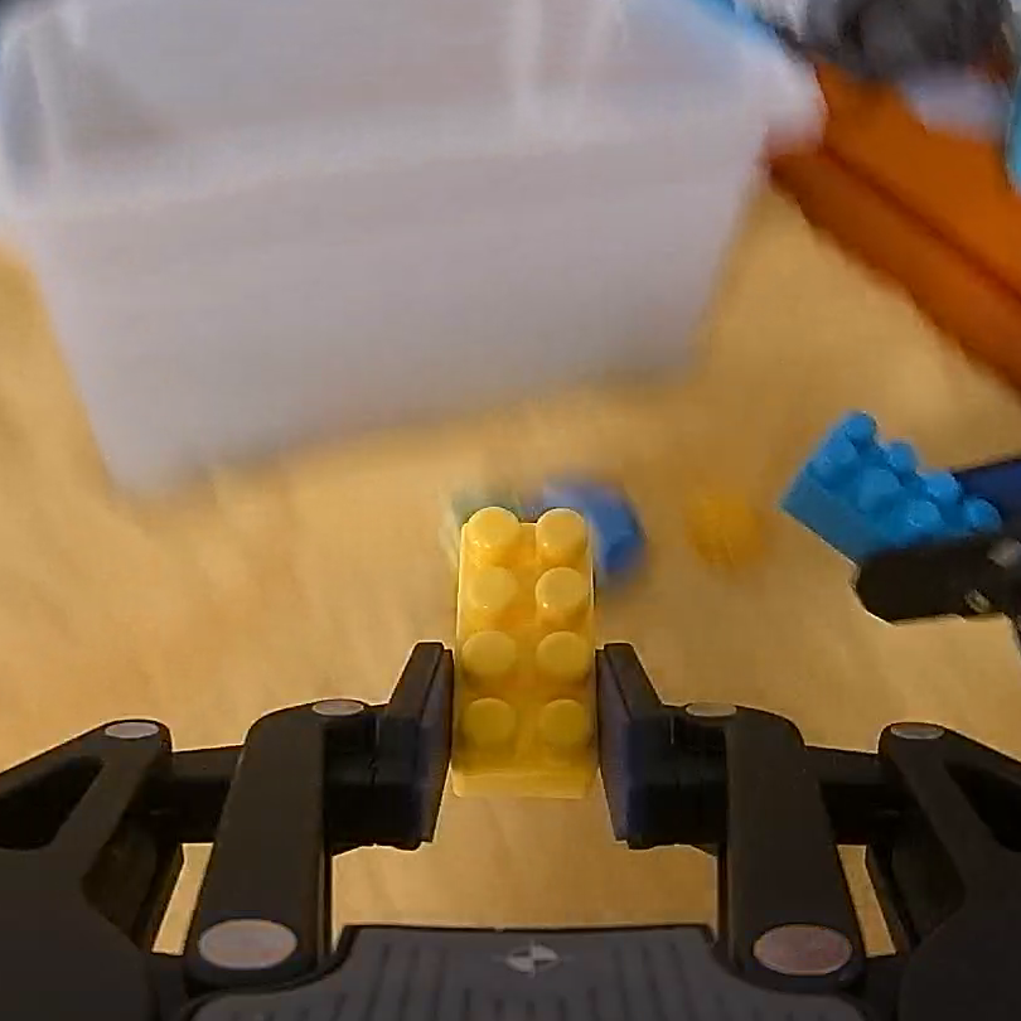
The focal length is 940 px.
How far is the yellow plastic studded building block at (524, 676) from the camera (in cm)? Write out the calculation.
Actual size ≈ 4.4 cm
Edges: (524, 522), (524, 796)
Size in the image = 796 − 522 = 274 px
Depth = focal length × actual size ÷ size in the image = 940 × 4.4 ÷ 274 = 15.1 cm
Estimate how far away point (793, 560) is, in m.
0.301
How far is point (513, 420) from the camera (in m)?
0.343
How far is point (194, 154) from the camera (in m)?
0.374
